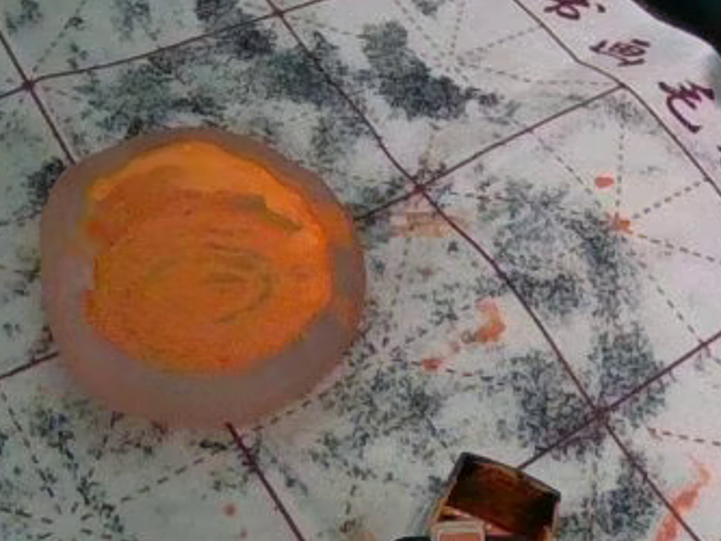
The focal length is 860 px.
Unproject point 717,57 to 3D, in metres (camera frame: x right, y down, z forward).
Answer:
(0.149, -0.089, 0.348)

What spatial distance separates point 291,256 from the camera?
0.859ft

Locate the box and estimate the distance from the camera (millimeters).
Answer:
(518,494), 208 millimeters

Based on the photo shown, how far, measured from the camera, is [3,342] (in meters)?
0.250

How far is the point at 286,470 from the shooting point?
0.237m

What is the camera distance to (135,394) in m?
0.234

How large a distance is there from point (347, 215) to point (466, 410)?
0.072 metres

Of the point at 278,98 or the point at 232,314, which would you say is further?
the point at 278,98

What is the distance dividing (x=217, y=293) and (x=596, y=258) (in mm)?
127

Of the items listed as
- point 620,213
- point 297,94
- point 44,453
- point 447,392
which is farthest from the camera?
point 297,94

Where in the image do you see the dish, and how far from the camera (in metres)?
(174, 397), 0.234 metres

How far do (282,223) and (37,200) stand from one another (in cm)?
8.0

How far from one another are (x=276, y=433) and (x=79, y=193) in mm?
95

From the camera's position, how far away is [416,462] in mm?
241

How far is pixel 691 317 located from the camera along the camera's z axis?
0.282 meters

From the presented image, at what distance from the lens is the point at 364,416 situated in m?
0.248

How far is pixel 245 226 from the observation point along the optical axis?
267 millimetres

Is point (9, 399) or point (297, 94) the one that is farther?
point (297, 94)

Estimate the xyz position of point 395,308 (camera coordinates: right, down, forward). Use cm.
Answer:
(1.1, 1.2, 27.0)
